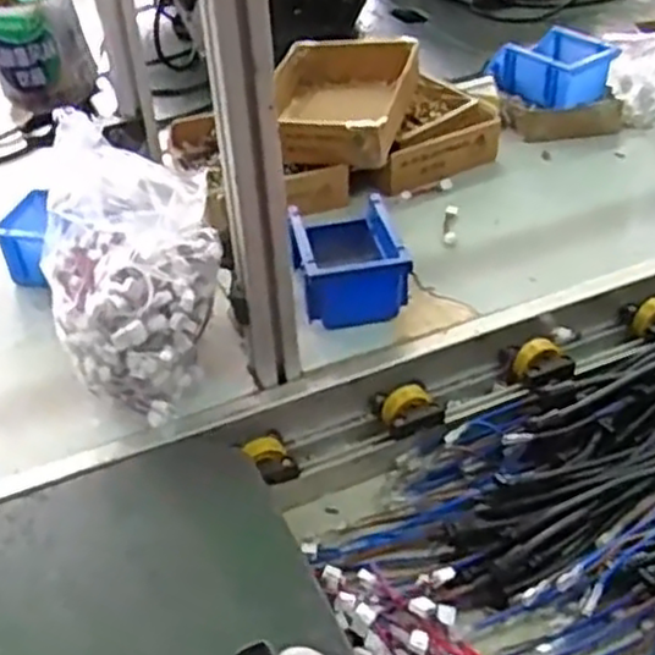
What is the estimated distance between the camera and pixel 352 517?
77.8cm

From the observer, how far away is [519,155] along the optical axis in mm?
1133

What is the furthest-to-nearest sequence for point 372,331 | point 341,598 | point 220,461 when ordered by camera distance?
1. point 372,331
2. point 220,461
3. point 341,598

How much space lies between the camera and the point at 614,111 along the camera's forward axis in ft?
3.765

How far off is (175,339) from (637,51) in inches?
33.01

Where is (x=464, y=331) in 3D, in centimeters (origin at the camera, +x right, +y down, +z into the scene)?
(13.4, 0.4, 84.7)

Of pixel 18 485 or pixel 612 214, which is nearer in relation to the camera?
pixel 18 485

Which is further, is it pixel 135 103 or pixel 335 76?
pixel 335 76

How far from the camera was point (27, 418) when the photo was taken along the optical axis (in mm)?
787

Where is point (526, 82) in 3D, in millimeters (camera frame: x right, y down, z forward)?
(267, -330, 1172)

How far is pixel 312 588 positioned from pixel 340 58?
2.505ft

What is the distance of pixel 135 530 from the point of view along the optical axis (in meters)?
0.686

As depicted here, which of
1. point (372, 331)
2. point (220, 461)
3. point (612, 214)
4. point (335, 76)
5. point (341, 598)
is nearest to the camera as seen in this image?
point (341, 598)

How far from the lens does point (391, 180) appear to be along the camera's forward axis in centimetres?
104.4

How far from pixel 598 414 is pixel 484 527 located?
0.158 m

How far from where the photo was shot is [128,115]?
3.533 feet

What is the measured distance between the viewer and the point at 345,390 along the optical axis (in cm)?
81.4

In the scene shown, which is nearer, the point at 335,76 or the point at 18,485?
the point at 18,485

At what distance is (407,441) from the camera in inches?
31.73

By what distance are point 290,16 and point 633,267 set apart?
2.461 ft

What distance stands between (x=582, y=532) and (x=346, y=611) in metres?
0.216

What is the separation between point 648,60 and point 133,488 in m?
0.897

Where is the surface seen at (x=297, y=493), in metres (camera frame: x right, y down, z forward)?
(-0.027, 0.151, 0.789)
